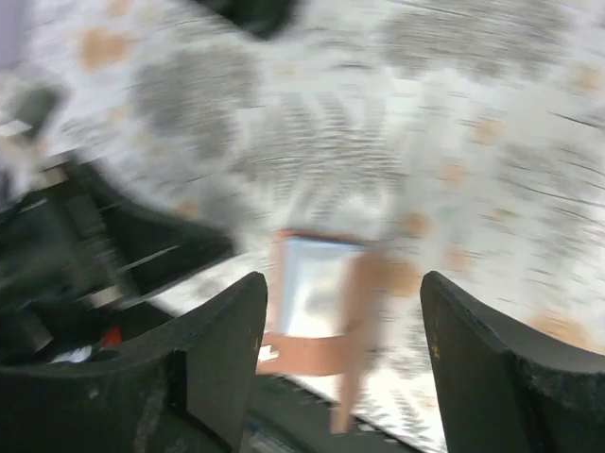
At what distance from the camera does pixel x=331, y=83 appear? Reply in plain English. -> Approximately 30.8 centimeters.
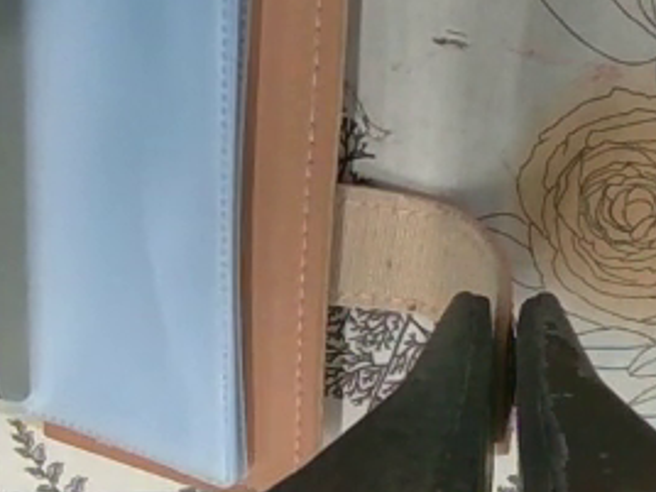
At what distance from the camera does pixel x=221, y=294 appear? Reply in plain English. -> Approximately 17.6 centimeters.
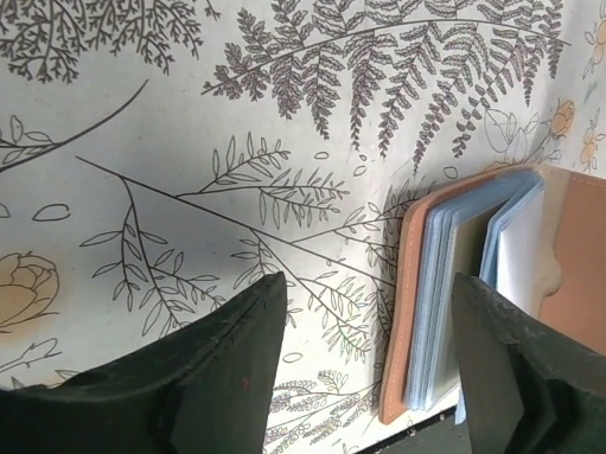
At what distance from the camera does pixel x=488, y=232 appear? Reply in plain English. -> Approximately 18.4 centimeters.
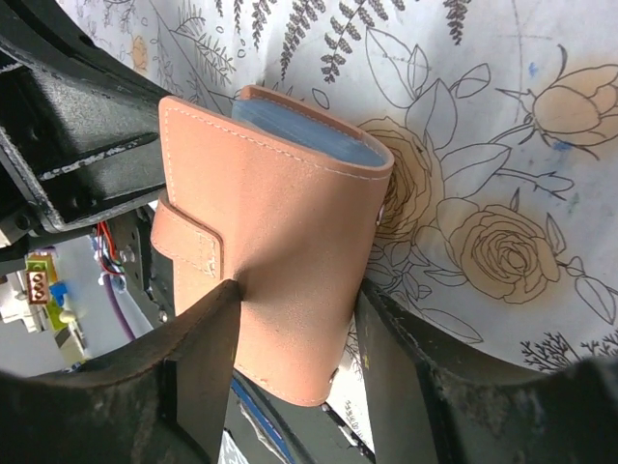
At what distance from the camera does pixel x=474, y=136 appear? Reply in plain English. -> Approximately 10.6 centimeters.
